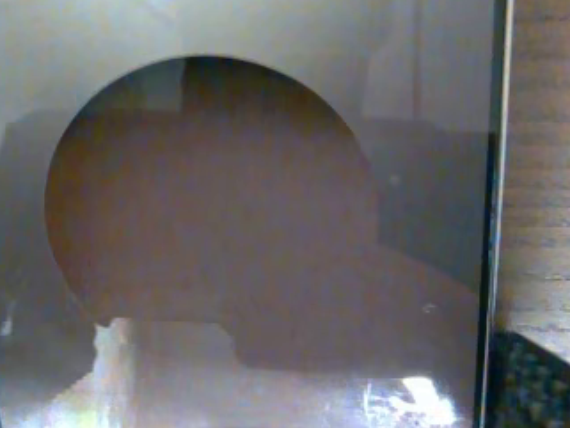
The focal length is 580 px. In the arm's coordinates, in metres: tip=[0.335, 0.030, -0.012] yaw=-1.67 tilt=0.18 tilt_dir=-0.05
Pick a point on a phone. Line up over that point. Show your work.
Phone: at (194, 15)
Where the gripper would land: (231, 362)
Error right in the image: about -0.005 m
Error up in the image: about 0.057 m
Image right, in the arm's axes = (cos(yaw), sin(yaw)) = (cos(-1.67), sin(-1.67)) = (-0.099, -0.995)
Image up, in the arm's axes = (-sin(yaw), cos(yaw)) = (0.995, -0.099)
Move = error right * image right + error up * image up = -0.005 * (-0.099, -0.995) + 0.057 * (0.995, -0.099) = (0.057, -0.001) m
New position = tip + move = (0.335, 0.030) + (0.057, -0.001) = (0.392, 0.029) m
Length of the move = sqrt(0.057^2 + (-0.001)^2) = 0.057 m
Lined up before moving (within 0.02 m)? 0.057 >= 0.02, so no
